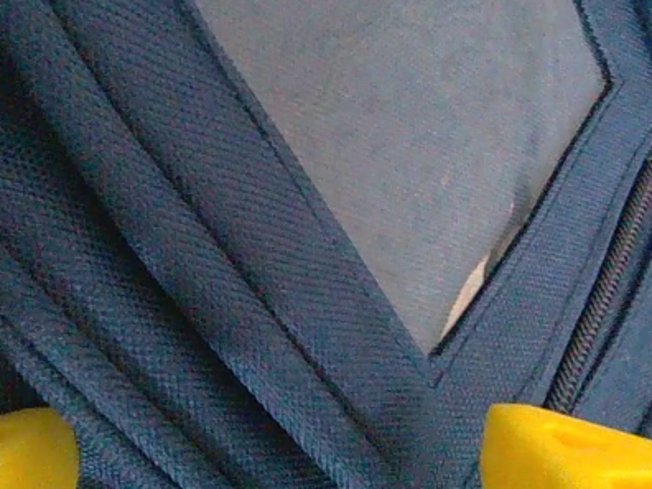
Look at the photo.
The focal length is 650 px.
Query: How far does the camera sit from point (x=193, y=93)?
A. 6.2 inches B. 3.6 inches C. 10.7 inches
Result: B
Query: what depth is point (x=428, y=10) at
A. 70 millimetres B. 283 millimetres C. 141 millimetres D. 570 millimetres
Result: C
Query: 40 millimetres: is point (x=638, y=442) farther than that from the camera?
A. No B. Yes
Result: B
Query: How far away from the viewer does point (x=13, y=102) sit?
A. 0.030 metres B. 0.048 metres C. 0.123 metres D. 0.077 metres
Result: D
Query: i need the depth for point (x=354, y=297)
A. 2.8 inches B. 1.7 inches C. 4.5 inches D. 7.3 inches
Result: C
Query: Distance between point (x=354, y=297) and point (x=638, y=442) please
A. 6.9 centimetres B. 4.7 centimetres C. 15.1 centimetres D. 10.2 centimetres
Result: B
